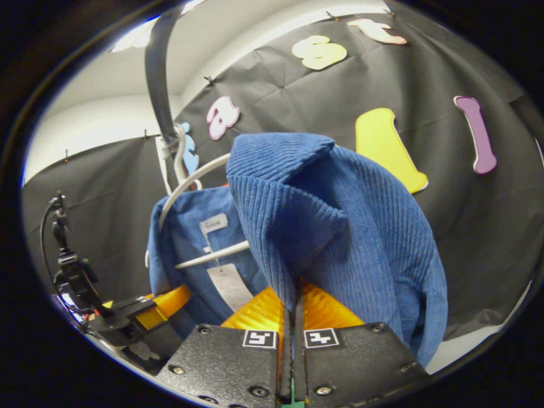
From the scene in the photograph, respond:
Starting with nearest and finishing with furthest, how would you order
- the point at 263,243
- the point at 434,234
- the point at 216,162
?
the point at 263,243 < the point at 216,162 < the point at 434,234

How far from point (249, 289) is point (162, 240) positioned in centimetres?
14.2

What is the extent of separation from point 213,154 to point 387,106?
738mm

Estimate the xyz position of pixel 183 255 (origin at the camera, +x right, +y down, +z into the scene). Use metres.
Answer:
(-0.127, 0.080, 0.228)

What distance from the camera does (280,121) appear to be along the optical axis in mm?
602

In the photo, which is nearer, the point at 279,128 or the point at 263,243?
the point at 263,243

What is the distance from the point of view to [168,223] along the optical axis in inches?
9.42

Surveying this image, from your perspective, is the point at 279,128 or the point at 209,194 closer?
the point at 209,194

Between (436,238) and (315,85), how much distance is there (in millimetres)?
710

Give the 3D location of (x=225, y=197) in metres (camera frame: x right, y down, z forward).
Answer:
(-0.056, -0.009, 0.212)

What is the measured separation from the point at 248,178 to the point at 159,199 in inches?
38.39

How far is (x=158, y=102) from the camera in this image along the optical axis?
12.0cm

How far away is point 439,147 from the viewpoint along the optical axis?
12.71 inches

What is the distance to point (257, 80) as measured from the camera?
0.636m

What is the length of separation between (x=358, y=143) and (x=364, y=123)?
0.237 ft

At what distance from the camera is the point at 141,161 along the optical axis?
912 millimetres

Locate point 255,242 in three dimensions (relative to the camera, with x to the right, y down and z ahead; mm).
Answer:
(-10, 26, 109)

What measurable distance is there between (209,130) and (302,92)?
1.621ft

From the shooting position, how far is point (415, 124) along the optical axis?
353 millimetres

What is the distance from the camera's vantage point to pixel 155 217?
220mm

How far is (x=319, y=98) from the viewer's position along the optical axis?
0.512 meters

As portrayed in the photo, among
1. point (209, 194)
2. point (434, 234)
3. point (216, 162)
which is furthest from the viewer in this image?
point (434, 234)

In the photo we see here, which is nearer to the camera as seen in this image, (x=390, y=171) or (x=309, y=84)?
(x=390, y=171)
